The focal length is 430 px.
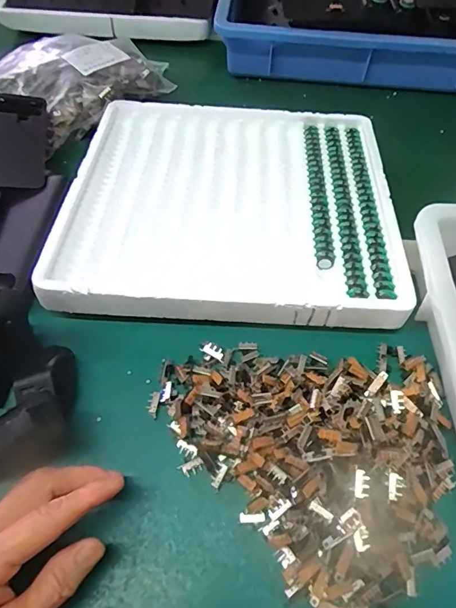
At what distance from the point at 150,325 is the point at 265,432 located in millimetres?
138

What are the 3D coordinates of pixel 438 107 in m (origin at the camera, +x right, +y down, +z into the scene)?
(0.311, -0.291, 0.592)

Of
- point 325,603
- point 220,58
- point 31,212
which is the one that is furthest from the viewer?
point 220,58

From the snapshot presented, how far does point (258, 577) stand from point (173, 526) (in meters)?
0.063

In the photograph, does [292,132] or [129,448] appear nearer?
[129,448]

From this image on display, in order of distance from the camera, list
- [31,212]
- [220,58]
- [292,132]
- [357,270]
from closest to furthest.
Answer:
[357,270], [31,212], [292,132], [220,58]

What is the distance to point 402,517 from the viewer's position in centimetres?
29.6

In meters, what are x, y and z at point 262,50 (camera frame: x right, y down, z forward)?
(0.046, -0.346, 0.552)

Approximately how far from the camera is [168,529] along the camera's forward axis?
31.1cm

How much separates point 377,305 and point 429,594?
0.193 meters

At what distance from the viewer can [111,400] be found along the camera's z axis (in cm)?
35.5

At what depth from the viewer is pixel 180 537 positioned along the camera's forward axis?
1.011ft

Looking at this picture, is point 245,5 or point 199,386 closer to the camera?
point 199,386

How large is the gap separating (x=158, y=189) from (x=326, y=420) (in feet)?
0.918

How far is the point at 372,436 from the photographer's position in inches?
11.98

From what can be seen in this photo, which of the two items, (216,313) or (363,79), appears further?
(363,79)

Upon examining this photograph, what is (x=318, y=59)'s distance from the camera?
0.561m

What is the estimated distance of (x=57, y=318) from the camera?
15.59 inches

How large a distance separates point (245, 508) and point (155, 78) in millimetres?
501

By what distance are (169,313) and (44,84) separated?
0.351 meters

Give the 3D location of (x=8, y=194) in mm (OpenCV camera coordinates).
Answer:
(-215, -109, 430)

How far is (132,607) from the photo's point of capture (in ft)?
0.952

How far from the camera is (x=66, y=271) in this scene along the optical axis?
392 mm
